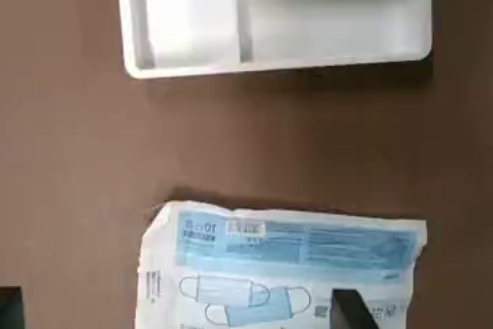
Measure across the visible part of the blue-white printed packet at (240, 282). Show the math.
Real size ≈ 23.8 cm
Edges: (139, 275), (410, 296)
Apparent size = √((410 − 139)² + (296 − 275)²) = 272 px
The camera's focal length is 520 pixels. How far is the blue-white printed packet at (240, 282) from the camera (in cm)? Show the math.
Distance = focal length × real size / apparent size = 520 × 23.8 / 272 = 45.5 cm
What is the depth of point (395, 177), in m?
0.445
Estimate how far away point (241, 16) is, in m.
0.423
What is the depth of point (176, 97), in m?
0.437
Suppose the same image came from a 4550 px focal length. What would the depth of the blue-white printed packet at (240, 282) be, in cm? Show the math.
Distance = focal length × real size / apparent size = 4550 × 23.8 / 272 = 398.1 cm
